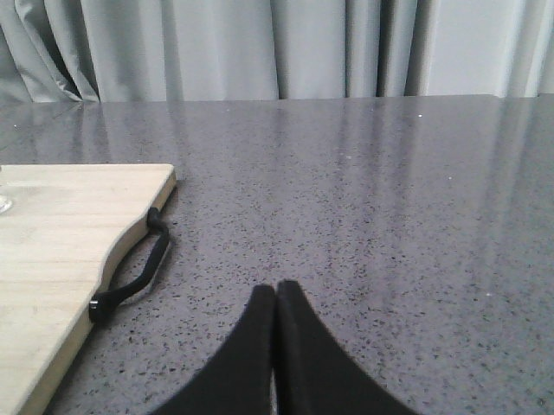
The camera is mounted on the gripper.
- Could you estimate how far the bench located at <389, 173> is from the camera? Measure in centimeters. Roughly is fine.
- ~42 cm
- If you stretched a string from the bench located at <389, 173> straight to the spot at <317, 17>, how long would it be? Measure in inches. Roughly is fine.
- ~14 in
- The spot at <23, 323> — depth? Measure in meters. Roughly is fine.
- ~0.21 m
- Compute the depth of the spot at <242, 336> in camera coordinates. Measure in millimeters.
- ~85 mm
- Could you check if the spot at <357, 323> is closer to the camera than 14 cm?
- No
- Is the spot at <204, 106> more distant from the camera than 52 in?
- No
